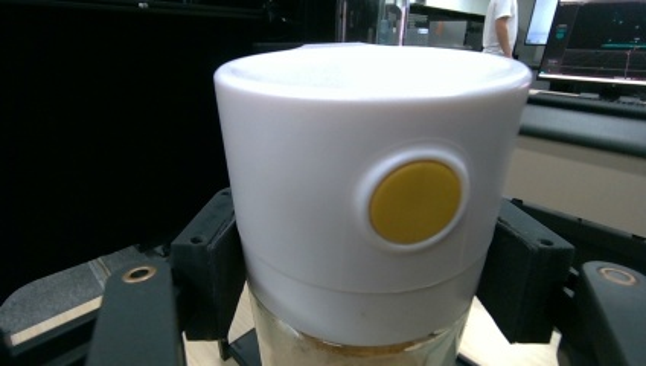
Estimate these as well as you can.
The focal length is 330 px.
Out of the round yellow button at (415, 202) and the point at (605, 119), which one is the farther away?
Looks like the point at (605, 119).
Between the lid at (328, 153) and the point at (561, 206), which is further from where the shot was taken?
The point at (561, 206) is the farther one.
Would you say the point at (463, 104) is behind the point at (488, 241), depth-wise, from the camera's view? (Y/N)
N
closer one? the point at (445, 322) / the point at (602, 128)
the point at (445, 322)
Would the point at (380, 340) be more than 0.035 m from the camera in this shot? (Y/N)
Y
